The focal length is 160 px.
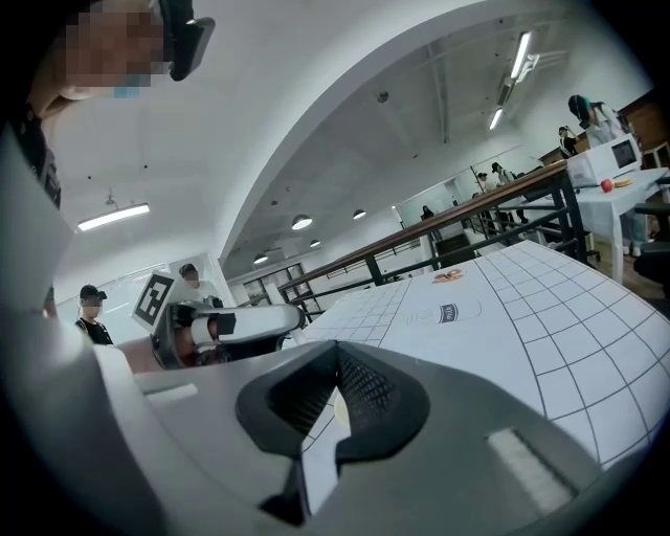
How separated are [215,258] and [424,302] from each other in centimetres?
390.8

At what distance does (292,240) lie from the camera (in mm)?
5653

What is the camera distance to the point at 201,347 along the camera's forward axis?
0.11m

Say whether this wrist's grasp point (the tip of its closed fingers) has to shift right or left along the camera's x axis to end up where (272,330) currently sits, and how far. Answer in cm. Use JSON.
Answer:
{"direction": "left", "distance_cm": 5.1}

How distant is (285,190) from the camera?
365.6cm

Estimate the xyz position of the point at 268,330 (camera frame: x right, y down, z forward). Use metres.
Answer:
(-0.062, 0.059, 0.131)

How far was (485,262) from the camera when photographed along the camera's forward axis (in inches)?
18.53

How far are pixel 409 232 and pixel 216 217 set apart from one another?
11.421 ft

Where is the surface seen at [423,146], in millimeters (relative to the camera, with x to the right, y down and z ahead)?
(2738, -3776, 3948)

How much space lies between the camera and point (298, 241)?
5688mm

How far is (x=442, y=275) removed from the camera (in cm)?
57.8

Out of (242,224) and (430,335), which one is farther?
(242,224)

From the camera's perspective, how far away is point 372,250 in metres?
0.99

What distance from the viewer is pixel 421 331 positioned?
1.105 ft

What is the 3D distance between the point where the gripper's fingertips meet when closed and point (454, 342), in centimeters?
28.9

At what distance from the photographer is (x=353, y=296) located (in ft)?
2.91

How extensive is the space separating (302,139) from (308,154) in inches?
87.06

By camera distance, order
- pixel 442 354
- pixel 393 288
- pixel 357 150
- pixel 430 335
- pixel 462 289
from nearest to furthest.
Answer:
pixel 442 354
pixel 430 335
pixel 462 289
pixel 393 288
pixel 357 150

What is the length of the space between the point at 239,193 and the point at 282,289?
139.3 centimetres

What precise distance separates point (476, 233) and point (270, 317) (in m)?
4.89

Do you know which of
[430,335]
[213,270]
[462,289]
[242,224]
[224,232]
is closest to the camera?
[430,335]

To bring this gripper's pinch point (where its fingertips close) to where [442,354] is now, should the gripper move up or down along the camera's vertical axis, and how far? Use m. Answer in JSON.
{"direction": "down", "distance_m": 0.112}

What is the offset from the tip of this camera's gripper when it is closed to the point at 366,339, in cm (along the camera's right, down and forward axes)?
(9.1, 15.3, 30.6)

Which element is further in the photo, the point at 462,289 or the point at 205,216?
the point at 205,216

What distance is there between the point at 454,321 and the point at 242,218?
8.214 ft

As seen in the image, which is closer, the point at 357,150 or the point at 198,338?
the point at 198,338

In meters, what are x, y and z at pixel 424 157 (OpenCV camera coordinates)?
(2.958, -3.640, 4.348)
